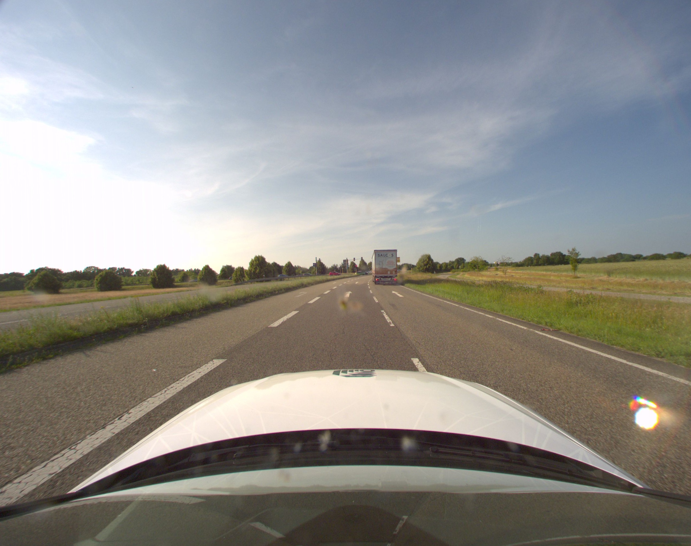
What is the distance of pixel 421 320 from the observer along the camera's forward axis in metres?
8.06

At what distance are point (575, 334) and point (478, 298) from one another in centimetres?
814

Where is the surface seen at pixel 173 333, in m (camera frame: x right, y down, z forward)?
(-4.73, 1.64, 6.93)

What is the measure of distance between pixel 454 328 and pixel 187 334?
6.99 meters

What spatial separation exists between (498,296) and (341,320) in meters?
9.70

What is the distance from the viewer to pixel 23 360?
465 cm

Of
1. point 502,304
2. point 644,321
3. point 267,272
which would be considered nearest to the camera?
point 644,321

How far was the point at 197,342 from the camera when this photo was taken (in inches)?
231

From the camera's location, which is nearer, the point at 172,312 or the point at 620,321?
the point at 620,321

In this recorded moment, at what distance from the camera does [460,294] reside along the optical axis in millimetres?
15895

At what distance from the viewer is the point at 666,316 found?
26.1 ft

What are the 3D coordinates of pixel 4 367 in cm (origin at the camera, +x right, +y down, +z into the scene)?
(-585, 161, 438)

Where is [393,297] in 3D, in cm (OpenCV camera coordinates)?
(262, 155, 1582)

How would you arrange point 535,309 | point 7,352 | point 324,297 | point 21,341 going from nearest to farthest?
point 7,352
point 21,341
point 535,309
point 324,297

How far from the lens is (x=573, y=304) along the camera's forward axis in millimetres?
9950

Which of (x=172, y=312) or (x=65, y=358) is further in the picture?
(x=172, y=312)

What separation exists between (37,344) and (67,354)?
56 centimetres

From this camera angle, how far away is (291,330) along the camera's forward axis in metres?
6.84

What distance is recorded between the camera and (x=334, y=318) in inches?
336

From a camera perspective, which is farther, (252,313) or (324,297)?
(324,297)

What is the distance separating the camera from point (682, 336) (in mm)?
5088

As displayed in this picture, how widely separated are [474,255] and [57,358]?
59949mm

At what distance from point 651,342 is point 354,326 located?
6.15 meters
